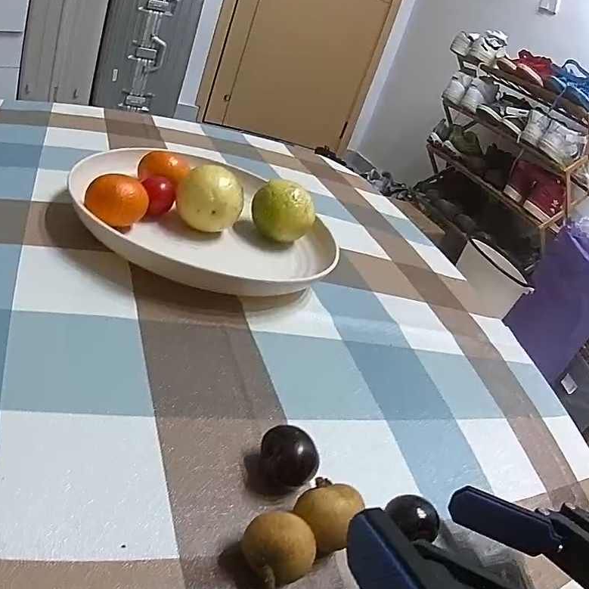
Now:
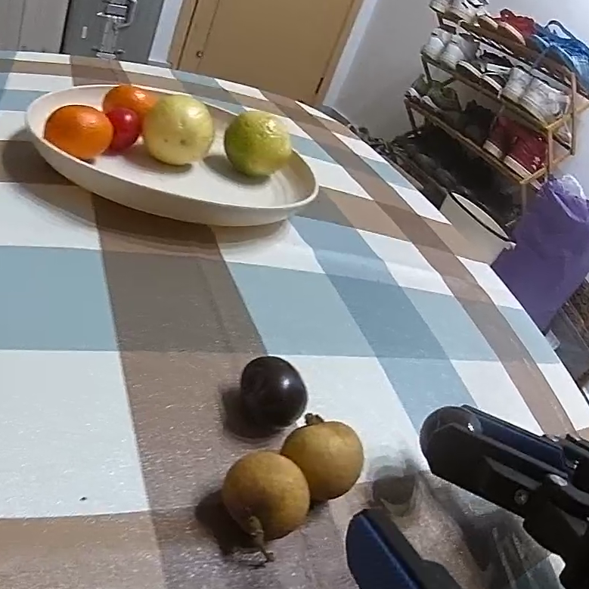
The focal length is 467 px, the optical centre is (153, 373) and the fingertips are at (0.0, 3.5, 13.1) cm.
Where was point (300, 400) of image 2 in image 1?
[312, 464]
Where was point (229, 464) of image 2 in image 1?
[248, 520]
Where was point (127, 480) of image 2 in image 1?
[160, 531]
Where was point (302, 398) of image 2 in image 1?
[314, 463]
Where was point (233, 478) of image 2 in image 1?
[251, 532]
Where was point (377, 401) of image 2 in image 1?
[384, 462]
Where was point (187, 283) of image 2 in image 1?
[216, 352]
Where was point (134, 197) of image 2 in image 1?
[168, 268]
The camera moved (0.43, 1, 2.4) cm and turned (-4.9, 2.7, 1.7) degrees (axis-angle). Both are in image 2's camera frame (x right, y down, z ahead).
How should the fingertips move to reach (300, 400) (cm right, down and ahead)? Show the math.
Same point in image 1: (312, 464)
Lens distortion: too large to triangulate
Estimated depth ≈ 15.9 cm
Right of the camera ≈ 5.2 cm
Down from the camera ≈ 0.9 cm
From the fingertips = (right, down, depth) - fingertips = (5.2, 0.9, 15.9) - (0.0, 3.5, 13.1) = (5.2, -2.6, 2.8) cm
Would the fingertips close on that exact spot? no
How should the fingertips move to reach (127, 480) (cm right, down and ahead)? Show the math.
Same point in image 1: (160, 531)
Lens distortion: small
Without the rotation = (160, 531) rotated by (4.9, -2.7, -1.7) degrees = (142, 488)
Parallax in x = 142 - 127 = 15 px
Pixels from centre = 142 - 153 = -11 px
Depth = (focal length · move right - pixels from centre · move ahead) / parallax = (467 · 0.43 - (-11) · 2.4) / 15 = (200.81 - (-26.4)) / 15 = 227.21 / 15 = 15.1 cm
Right of the camera = (x - centre x) · depth / focal length = (127 - 153) · 15.1 / 467 = -0.8 cm
Down from the camera = (y - centre y) · depth / focal length = (480 - 373) · 15.1 / 467 = 3.5 cm
From the fingertips = (right, down, depth) - fingertips = (-0.8, 3.5, 15.1) - (0.0, 3.5, 13.1) = (-0.8, 0.0, 2.0) cm
Would the fingertips close on that exact spot? no
